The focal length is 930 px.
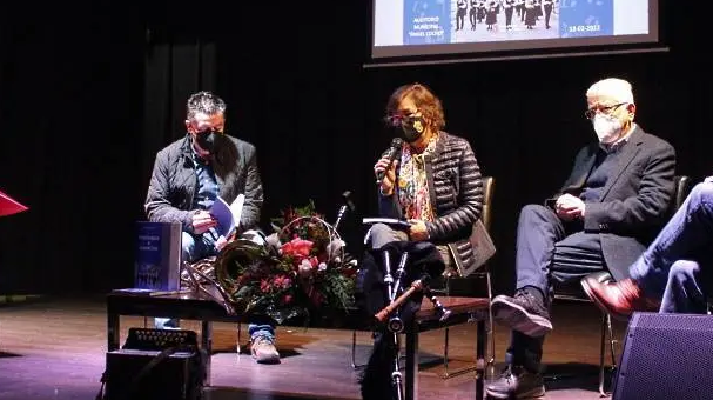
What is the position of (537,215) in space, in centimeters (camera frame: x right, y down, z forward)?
(63, 6, 322)

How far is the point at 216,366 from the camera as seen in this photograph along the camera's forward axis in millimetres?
3812

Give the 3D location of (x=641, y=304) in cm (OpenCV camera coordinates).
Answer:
(91, 33, 291)

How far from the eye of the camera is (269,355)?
3.88m

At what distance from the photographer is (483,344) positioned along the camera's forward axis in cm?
291

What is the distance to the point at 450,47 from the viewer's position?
480 cm

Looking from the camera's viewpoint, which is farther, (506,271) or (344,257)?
(506,271)

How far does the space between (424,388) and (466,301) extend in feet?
1.83

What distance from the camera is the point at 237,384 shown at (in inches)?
134

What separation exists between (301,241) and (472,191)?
1.20 metres

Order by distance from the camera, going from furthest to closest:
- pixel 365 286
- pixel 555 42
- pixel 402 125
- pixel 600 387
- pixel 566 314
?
pixel 566 314
pixel 555 42
pixel 402 125
pixel 600 387
pixel 365 286

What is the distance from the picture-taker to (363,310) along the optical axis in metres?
2.62

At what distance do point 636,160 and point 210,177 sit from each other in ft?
6.46

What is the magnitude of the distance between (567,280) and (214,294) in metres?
1.21

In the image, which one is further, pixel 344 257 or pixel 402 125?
pixel 402 125

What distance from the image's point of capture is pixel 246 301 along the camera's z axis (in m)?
2.72

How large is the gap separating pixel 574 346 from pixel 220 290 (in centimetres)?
220

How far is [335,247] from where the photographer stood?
2729mm

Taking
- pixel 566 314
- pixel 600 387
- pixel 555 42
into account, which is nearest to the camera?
pixel 600 387

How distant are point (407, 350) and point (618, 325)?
2876 millimetres

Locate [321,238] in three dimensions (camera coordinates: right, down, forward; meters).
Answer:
(-0.10, 0.11, 2.76)

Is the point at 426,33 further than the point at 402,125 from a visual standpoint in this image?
Yes

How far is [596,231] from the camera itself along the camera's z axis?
10.5 ft
